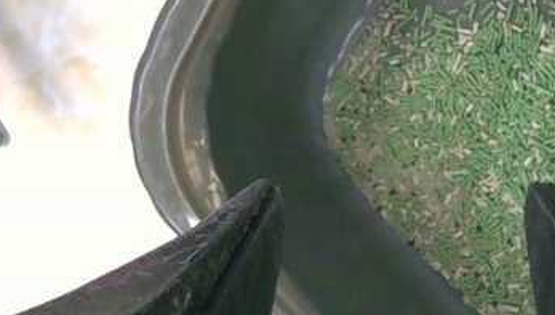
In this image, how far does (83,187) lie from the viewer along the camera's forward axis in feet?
1.253

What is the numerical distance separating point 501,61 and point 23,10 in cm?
26.0

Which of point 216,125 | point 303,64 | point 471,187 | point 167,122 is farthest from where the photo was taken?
point 303,64

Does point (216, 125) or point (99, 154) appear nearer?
point (216, 125)

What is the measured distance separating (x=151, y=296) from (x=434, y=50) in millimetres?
200

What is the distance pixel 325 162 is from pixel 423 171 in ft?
0.140

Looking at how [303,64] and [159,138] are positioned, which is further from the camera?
[303,64]

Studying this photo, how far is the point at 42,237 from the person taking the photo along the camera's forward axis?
15.77 inches

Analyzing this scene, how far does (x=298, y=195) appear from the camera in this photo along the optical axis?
10.56 inches

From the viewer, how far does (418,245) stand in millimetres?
280

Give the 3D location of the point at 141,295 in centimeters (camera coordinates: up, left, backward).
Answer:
(-1.7, 1.6, -9.3)

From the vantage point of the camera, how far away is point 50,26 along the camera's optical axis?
1.257 feet

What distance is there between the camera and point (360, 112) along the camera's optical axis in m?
0.289

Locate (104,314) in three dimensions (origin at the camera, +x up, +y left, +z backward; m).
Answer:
(-0.018, 0.019, -0.087)

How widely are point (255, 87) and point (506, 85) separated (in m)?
0.095

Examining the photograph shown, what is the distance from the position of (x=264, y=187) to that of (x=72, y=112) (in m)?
0.253

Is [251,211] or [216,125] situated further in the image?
[216,125]

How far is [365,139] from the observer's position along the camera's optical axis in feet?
0.947

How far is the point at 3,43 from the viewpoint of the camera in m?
0.402

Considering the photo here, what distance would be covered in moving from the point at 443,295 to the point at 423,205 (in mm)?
36

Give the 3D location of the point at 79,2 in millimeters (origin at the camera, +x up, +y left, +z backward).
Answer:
(79, 97, -371)

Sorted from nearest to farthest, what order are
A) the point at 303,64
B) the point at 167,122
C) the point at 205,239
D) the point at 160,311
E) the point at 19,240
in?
the point at 160,311
the point at 205,239
the point at 167,122
the point at 303,64
the point at 19,240

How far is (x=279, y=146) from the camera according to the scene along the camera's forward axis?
0.915 feet
